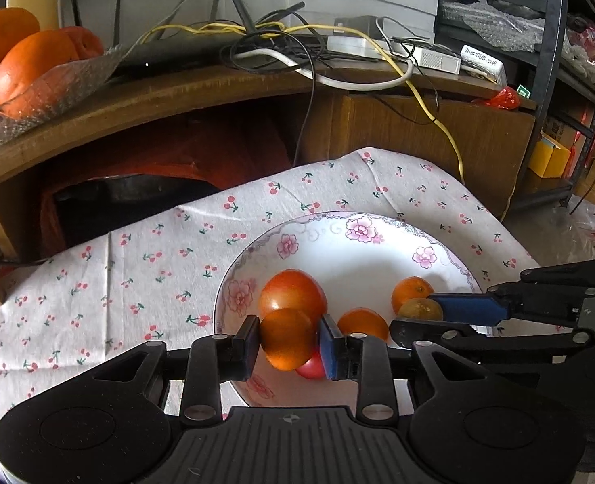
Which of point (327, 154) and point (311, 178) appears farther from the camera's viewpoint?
point (327, 154)

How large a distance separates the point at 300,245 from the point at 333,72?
17.8cm

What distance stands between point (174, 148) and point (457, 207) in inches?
12.63

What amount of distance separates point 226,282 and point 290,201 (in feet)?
0.43

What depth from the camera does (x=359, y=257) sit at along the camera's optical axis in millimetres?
236

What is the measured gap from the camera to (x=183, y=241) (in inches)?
10.35

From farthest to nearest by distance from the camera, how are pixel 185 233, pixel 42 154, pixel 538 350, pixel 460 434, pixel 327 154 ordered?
1. pixel 327 154
2. pixel 185 233
3. pixel 42 154
4. pixel 538 350
5. pixel 460 434

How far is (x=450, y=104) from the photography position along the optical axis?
0.34 metres

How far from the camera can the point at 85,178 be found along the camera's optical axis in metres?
0.27

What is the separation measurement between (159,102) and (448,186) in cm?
31.5

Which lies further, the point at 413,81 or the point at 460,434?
the point at 413,81

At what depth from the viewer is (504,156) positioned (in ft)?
1.43

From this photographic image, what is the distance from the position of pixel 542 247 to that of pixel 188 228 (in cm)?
89.2

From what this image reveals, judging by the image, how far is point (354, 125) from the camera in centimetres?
31.7

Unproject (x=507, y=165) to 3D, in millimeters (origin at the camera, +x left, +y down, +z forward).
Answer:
(-394, -147, 454)

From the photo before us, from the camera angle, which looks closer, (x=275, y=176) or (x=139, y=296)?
(x=139, y=296)

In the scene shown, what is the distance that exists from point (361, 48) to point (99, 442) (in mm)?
505

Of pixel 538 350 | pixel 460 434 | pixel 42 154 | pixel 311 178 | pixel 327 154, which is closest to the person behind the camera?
pixel 460 434

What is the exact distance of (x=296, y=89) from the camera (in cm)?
25.7

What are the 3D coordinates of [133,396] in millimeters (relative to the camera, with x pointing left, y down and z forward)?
(40, 37, 59)

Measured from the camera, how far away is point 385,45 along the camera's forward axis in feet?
1.22

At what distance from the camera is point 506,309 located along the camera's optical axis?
129 mm

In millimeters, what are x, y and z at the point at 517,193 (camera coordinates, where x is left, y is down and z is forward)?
(-588, -135, 644)
